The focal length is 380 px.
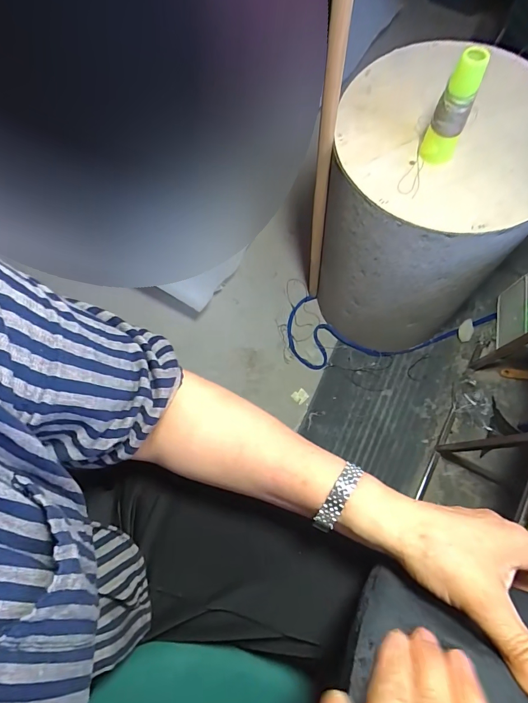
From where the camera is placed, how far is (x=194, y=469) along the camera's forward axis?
0.284m

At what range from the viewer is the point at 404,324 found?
657 mm

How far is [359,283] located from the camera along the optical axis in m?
0.594

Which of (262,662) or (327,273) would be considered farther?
(327,273)

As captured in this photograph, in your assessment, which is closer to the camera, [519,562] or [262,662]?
[519,562]

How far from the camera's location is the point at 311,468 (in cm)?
24.7

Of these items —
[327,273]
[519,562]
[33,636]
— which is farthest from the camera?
[327,273]

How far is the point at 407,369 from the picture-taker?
777 mm

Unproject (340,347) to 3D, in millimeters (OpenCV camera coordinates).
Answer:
(167, -5, 813)

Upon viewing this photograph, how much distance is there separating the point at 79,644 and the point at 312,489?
14.9 centimetres

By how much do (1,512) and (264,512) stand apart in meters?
0.201

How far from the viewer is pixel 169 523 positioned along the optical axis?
1.088ft

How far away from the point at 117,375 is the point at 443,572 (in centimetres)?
21.9

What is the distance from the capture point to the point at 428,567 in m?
0.199

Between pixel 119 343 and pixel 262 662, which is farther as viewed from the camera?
pixel 262 662

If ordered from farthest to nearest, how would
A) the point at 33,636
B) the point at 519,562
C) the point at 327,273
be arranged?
the point at 327,273 > the point at 519,562 > the point at 33,636

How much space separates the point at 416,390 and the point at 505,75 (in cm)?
51.8

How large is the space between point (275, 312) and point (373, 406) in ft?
0.994

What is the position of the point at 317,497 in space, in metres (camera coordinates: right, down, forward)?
(0.035, 0.096, 0.239)

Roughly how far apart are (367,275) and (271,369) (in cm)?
35.4

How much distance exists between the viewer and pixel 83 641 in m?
0.192

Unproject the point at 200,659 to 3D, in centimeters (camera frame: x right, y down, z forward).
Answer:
(-5.5, 26.7, 31.2)

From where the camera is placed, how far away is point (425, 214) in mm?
431
